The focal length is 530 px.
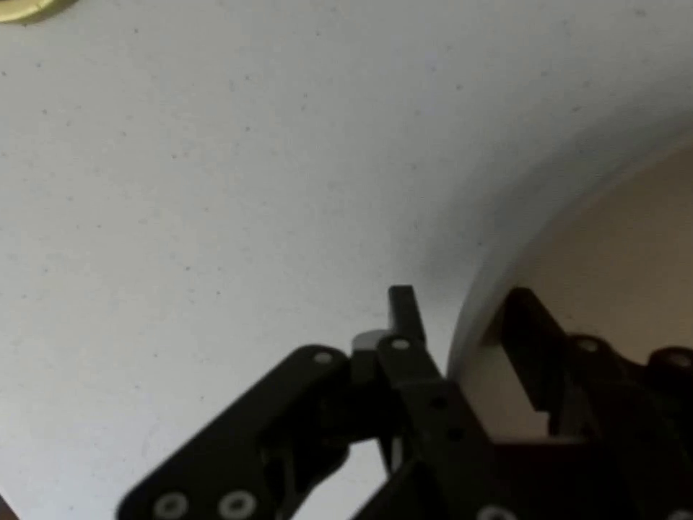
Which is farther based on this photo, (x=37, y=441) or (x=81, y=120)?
(x=37, y=441)

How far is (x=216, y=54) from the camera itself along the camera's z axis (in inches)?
6.38

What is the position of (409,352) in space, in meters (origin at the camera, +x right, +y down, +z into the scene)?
(0.015, 0.022, 0.123)

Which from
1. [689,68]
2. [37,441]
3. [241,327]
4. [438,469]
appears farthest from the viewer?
[37,441]

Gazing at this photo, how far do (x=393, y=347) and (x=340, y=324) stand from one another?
68 mm

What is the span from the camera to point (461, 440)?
86mm

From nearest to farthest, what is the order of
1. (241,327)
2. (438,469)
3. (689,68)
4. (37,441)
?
(438,469) → (689,68) → (241,327) → (37,441)

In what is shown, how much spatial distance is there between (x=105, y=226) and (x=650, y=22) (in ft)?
0.60

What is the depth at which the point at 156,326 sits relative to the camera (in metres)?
0.20

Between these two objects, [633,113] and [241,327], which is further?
[241,327]

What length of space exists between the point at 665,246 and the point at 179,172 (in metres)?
0.15

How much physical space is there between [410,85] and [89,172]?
4.26 inches

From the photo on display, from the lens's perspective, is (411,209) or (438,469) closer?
(438,469)

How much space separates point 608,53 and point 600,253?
0.06 meters

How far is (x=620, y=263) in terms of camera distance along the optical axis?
0.16 metres

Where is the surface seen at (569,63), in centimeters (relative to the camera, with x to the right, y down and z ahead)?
(6.6, -5.9, 15.5)

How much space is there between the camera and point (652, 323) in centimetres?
16.6

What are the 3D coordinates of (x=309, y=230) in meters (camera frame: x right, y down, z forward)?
(-0.012, -0.010, 0.180)

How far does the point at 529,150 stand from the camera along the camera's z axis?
6.49 inches

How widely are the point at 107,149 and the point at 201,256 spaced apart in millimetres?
45

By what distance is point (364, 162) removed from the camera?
0.559ft

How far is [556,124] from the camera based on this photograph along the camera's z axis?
161mm

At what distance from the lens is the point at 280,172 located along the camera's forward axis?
0.17m
